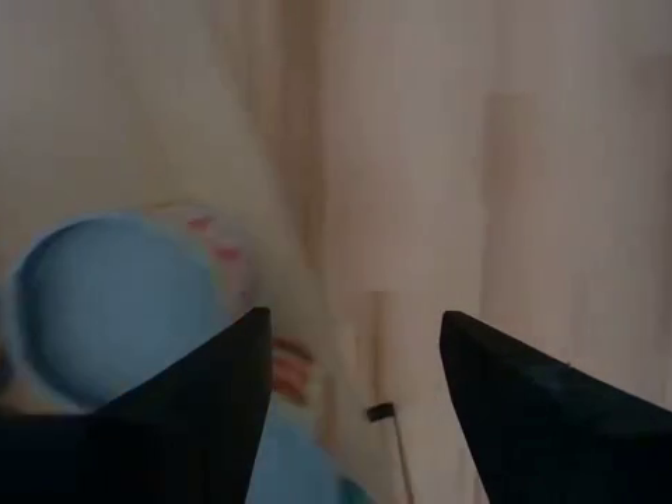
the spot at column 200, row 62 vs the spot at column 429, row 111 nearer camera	the spot at column 200, row 62
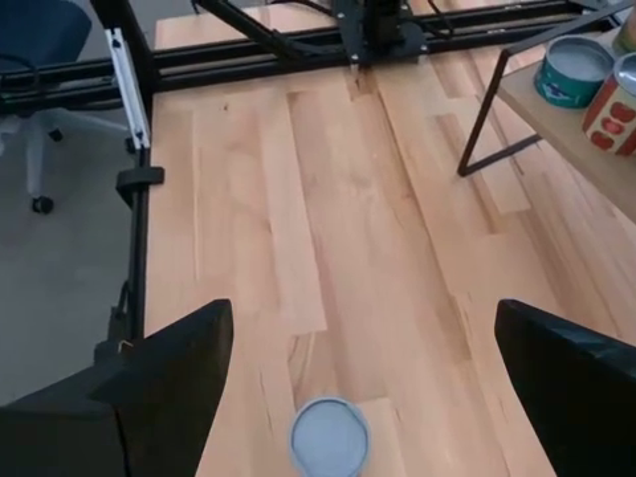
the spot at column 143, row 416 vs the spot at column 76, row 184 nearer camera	the spot at column 143, row 416
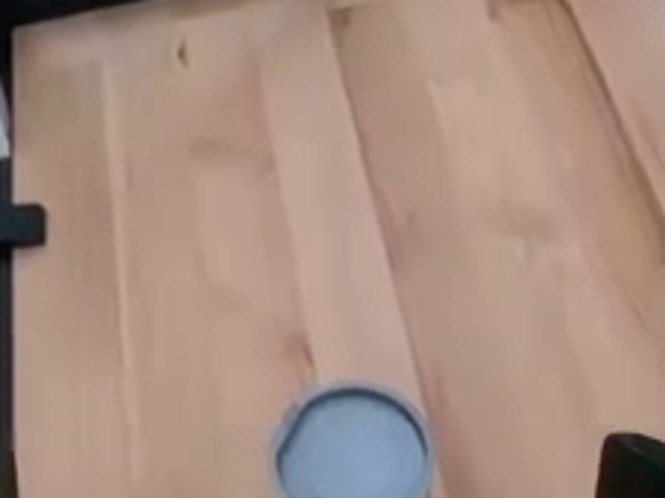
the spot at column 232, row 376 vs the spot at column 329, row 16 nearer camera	the spot at column 232, row 376
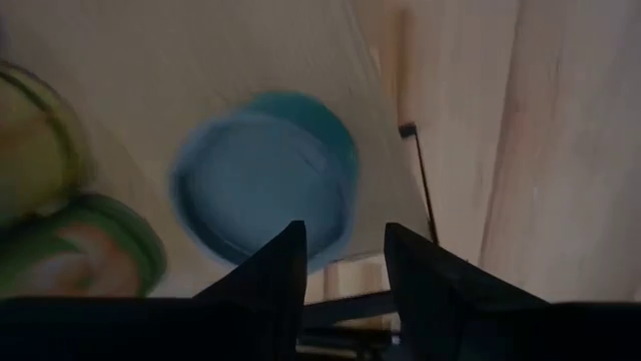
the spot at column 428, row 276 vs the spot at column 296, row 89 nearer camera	the spot at column 428, row 276
